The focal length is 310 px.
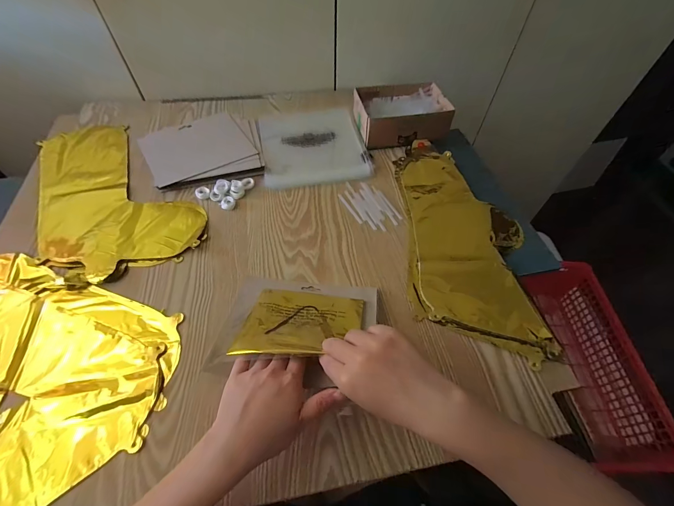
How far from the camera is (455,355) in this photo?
40.8 cm

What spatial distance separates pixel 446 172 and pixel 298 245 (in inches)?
12.95

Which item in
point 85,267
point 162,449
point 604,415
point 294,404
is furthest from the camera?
point 604,415

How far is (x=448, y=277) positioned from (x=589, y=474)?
267 mm

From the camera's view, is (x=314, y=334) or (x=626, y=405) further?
(x=626, y=405)

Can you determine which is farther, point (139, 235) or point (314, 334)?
point (139, 235)

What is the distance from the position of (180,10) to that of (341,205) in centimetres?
67.8

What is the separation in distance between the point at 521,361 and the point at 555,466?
163 mm

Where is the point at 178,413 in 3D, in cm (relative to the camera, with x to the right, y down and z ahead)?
(-18.5, 18.7, 36.4)

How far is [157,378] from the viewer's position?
0.38 meters

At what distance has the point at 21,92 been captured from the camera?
38.52 inches

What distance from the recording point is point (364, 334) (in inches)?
11.69

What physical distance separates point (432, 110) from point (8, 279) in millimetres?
790

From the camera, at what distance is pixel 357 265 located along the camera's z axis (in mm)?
491

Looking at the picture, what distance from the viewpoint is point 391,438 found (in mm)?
349

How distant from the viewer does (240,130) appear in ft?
2.17

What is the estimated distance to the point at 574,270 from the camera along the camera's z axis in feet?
2.81

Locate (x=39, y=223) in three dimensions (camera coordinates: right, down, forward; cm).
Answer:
(-50.7, -5.0, 53.2)

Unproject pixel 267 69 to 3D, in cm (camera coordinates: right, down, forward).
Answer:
(-21.4, -56.7, 96.3)

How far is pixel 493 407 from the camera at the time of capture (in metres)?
0.37

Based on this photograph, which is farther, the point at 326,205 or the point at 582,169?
the point at 582,169

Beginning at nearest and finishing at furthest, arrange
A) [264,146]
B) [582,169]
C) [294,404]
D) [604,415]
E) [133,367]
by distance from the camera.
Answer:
[294,404]
[133,367]
[264,146]
[604,415]
[582,169]

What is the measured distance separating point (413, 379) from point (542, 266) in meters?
0.42
